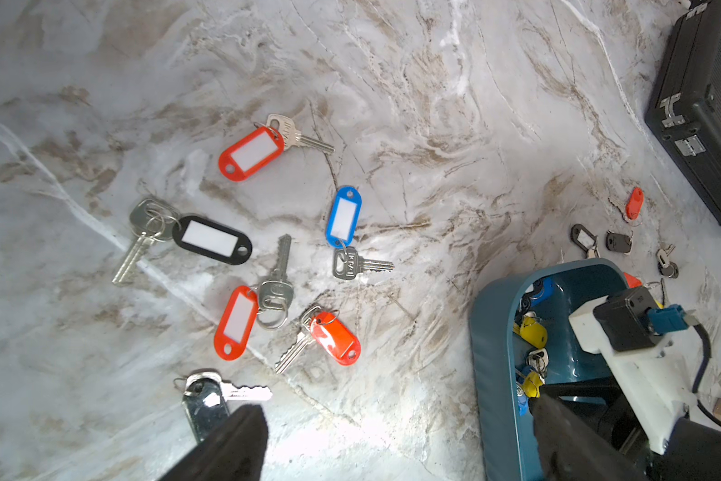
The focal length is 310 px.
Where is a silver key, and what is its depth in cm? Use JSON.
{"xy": [349, 264], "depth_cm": 24.9}
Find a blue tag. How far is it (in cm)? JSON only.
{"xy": [346, 204], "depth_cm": 24.8}
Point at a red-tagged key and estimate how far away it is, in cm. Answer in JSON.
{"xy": [258, 149], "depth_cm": 22.2}
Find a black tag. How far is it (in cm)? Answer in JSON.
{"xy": [204, 242], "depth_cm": 20.5}
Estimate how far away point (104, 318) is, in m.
0.185
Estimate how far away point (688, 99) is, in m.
0.395
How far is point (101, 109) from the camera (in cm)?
18.9
